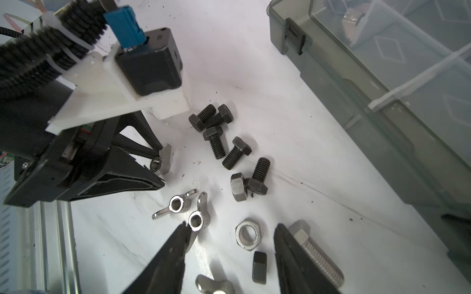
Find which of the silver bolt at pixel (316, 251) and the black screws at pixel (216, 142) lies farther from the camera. It's the black screws.
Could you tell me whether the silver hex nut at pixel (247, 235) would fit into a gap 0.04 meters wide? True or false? true
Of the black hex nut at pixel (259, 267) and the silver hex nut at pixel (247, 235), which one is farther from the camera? Probably the silver hex nut.
